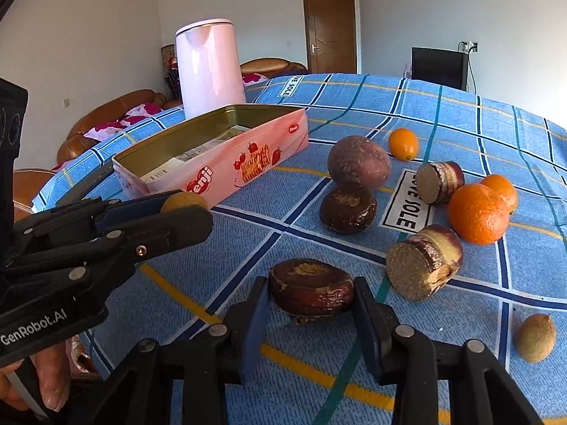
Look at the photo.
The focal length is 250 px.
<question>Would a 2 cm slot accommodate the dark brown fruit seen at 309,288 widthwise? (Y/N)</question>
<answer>N</answer>
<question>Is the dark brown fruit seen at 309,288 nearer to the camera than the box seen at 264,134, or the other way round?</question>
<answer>The dark brown fruit.</answer>
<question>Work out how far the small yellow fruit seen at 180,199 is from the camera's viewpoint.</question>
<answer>11.4 cm, roughly.</answer>
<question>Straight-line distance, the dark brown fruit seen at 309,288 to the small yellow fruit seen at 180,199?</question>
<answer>roughly 7.8 cm</answer>
